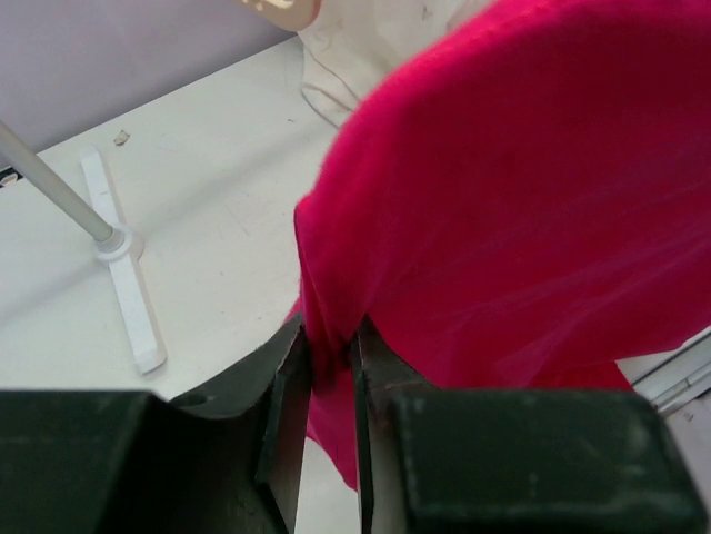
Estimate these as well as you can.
Which is the more distant of the point at [639, 387] and the point at [153, 269]? The point at [153, 269] is further.
Compute the depth of the point at [230, 168] in camera coordinates. (Unit: meters) About 0.625 metres.
Range to the point at [241, 329] in meters? I'd say 0.518 metres.
Find the distance between the point at [103, 37] and the camera. (Unit: meters) It's 0.609 metres away.
What's the distance from my viewpoint to the point at [261, 460] in meters? About 0.066 metres.
Depth of the point at [138, 107] from the viewer in meters? 0.700 metres or so.
Judging from the image, how far is the point at [103, 37] from the point at [261, 460] in meters? Around 0.730 metres, point to point.
